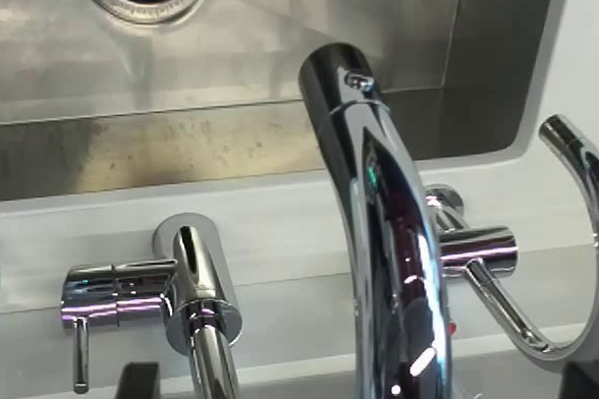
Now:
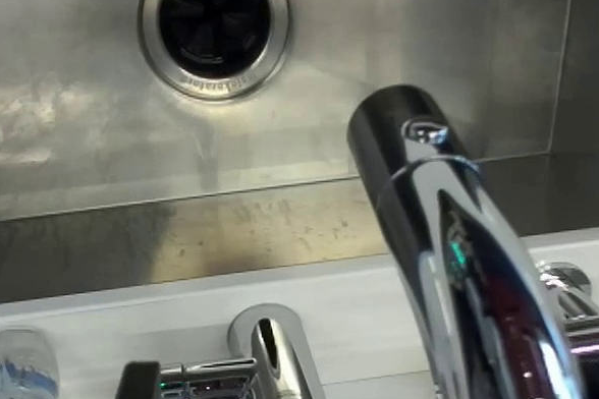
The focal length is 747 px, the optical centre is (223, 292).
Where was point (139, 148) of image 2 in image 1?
[73, 66]
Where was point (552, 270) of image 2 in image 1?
[433, 190]
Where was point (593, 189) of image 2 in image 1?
[475, 122]
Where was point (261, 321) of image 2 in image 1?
[182, 228]
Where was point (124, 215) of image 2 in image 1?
[58, 129]
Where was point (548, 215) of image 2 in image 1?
[438, 142]
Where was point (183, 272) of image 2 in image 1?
[114, 183]
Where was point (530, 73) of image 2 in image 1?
[429, 14]
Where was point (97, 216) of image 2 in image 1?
[32, 129]
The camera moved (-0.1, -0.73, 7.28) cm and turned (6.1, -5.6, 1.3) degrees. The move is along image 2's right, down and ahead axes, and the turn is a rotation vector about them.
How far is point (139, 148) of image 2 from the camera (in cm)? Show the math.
Match in image 1: (73, 66)
Lens distortion: small
With the camera's turn undone = (73, 66) rotated by (-6.1, 5.6, -1.3) degrees = (147, 156)
Disparity in x = 147 − 139 = 8 px, too small to triangulate
Depth by eye ≈ 62.8 cm
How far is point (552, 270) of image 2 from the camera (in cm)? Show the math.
Match in image 1: (433, 190)
Lens distortion: small
With the camera's turn undone = (433, 190) rotated by (-6.1, 5.6, -1.3) degrees = (510, 263)
Disparity in x = 510 − 552 = -42 px
Pixels from centre = 510 − 223 = 287 px
Depth = (focal length × move right − pixels from centre × move ahead) ÷ disparity = (747 × (-0.1) − 287 × 7.28) ÷ (-42) = (-74.7 − 2089.36) ÷ (-42) = -2164.06 ÷ (-42) = 51.5 cm
